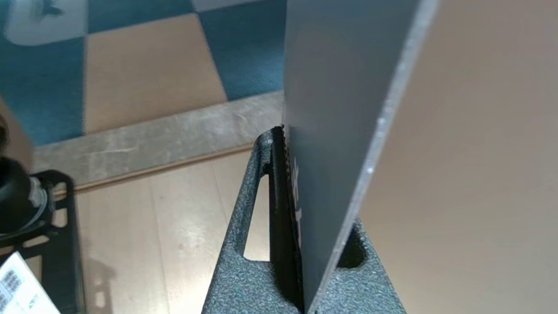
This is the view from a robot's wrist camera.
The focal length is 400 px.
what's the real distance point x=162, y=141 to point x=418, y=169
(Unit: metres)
0.964 metres
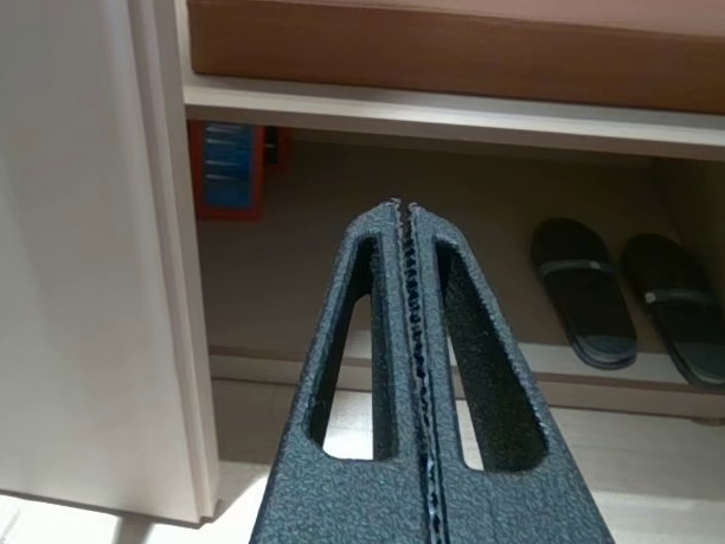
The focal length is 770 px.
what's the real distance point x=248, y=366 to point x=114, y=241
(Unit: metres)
0.454 metres
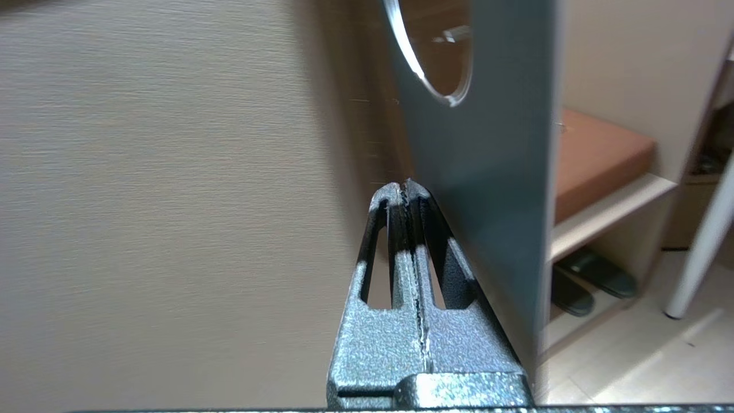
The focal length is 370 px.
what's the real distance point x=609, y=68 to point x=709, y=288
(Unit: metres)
0.717 metres
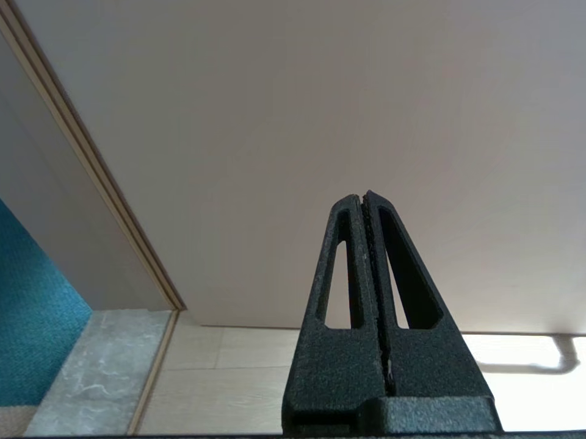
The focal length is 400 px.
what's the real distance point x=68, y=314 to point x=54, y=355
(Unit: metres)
0.119 metres
